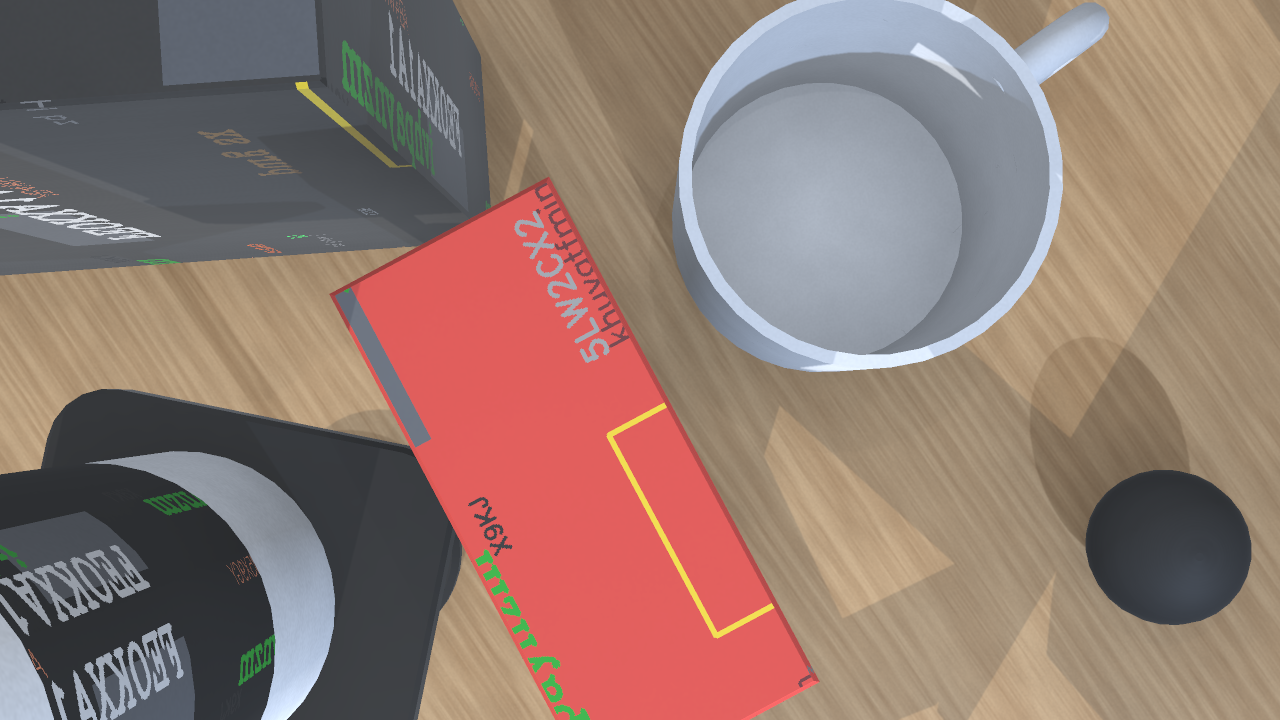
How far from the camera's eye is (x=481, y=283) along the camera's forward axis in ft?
0.657

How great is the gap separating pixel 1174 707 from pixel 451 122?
0.877 ft

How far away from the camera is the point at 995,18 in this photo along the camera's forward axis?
385mm

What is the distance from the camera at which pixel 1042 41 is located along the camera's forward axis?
308mm

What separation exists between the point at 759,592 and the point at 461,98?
0.182 m

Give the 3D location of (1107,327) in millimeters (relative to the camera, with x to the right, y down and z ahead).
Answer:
(139, -10, 383)

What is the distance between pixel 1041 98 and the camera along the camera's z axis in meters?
0.297

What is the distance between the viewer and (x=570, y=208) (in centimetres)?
38.5

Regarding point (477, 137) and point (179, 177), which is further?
point (477, 137)

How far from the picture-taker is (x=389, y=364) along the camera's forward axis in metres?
0.200

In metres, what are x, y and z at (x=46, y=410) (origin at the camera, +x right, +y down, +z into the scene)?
(-0.177, 0.015, 0.385)

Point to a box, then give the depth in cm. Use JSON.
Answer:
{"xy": [570, 473], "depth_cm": 19.9}

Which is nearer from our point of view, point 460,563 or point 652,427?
point 652,427

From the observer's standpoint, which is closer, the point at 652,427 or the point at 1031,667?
the point at 652,427

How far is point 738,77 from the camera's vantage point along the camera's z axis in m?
0.327

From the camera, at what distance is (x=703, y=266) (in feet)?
0.974

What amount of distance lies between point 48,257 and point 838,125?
0.225 meters

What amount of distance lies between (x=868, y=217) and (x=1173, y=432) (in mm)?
111

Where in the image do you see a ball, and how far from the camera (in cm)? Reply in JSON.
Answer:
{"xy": [1168, 547], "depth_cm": 34.0}
